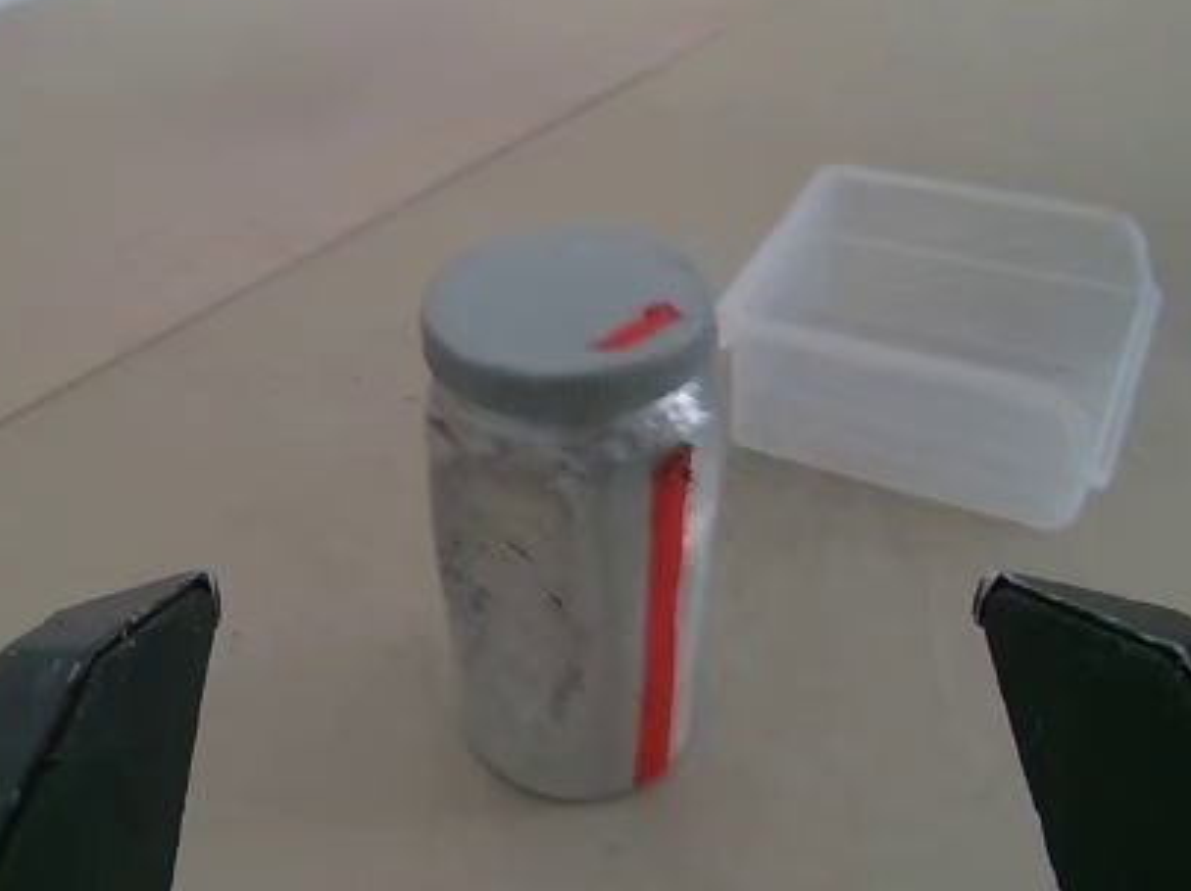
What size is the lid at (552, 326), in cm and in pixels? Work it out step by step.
Real size: about 4.9 cm
Endpoints: (421, 326), (713, 326)
Size in the image = 713 - 421 = 292 px
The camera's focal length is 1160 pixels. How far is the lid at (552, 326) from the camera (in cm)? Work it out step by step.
Depth = focal length * real size / size in the image = 1160 * 4.9 / 292 = 19.5 cm
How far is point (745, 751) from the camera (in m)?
0.253
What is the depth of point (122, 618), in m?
0.083
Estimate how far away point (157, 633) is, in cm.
8.6
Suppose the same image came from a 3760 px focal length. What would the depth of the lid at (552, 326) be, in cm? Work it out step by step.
Depth = focal length * real size / size in the image = 3760 * 4.9 / 292 = 63.1 cm
